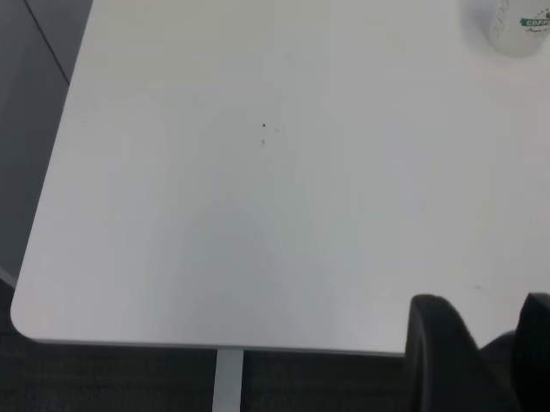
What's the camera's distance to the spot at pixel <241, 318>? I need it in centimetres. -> ~46.7 cm
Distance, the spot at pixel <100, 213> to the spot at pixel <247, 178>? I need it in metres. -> ~0.146 m
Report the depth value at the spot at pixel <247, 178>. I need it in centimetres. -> ~53.0 cm
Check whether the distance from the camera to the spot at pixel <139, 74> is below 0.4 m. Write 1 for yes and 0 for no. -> 0
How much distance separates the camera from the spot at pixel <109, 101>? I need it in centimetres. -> ~57.6 cm
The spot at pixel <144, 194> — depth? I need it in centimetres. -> ~52.5 cm
